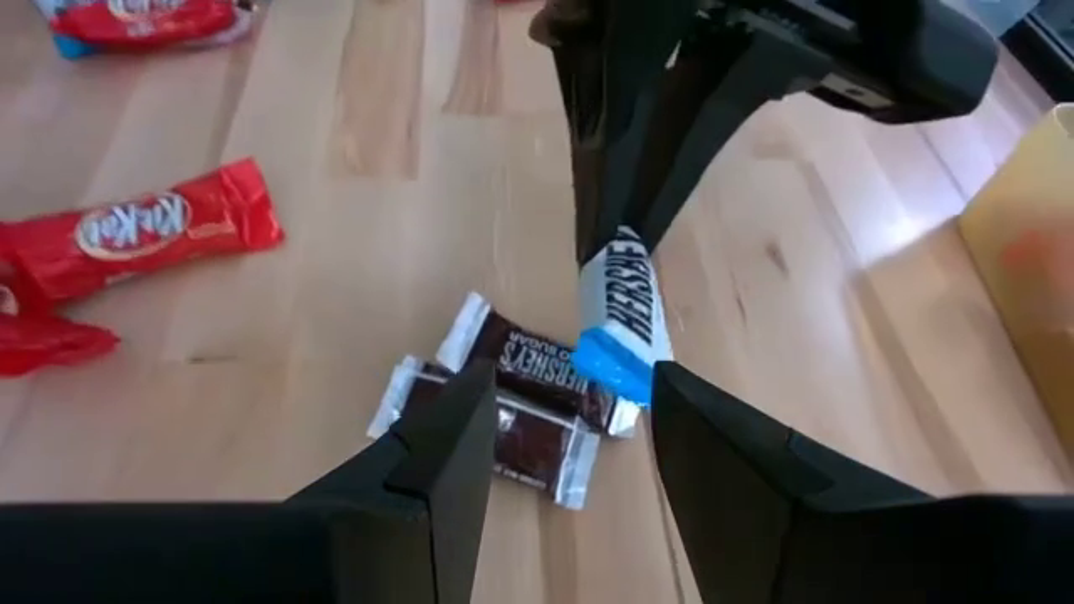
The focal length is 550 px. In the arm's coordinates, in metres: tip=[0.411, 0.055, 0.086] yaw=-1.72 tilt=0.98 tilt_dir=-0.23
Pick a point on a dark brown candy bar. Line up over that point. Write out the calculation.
Dark brown candy bar: at (531, 358)
Going straight down, the gripper lands at: (532, 510)
Gap right in the image ≈ -0.003 m
Gap up in the image ≈ 0.051 m
Image right, in the arm's axes = (cos(yaw), sin(yaw)) = (cos(-1.72), sin(-1.72)) = (-0.149, -0.989)
Image up, in the arm's axes = (-sin(yaw), cos(yaw)) = (0.989, -0.149)
Move = gap right × image right + gap up × image up = -0.003 × (-0.149, -0.989) + 0.051 × (0.989, -0.149) = (0.051, -0.005) m
Goal = tip + move = (0.411, 0.055) + (0.051, -0.005) = (0.462, 0.050) m
Length of the move = √(0.051² + (-0.005)²) = 0.051 m
Lined up already (within 0.02 m)? 0.051 ≥ 0.02, so no
